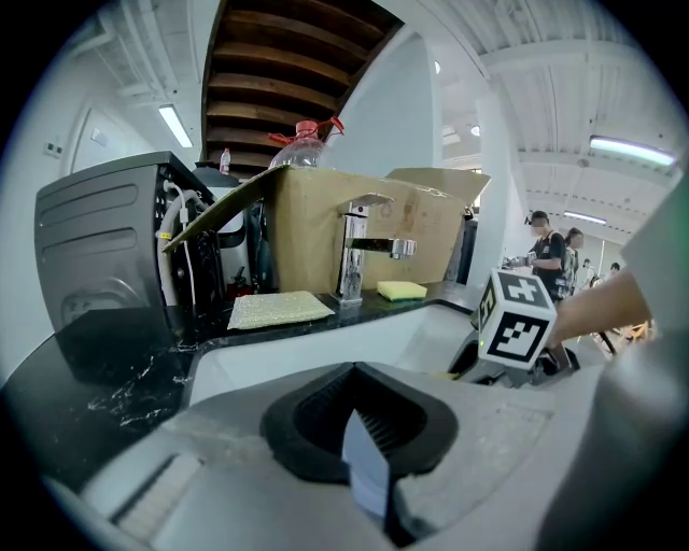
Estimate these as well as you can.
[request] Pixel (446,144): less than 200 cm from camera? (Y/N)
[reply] N
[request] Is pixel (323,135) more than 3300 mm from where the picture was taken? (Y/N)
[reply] N
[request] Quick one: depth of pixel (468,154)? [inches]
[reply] Around 125.7 in
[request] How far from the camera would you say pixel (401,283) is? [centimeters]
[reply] Around 35.7 cm
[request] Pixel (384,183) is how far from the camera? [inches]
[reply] Around 11.5 in
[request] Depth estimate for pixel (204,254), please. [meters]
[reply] Around 0.493 m
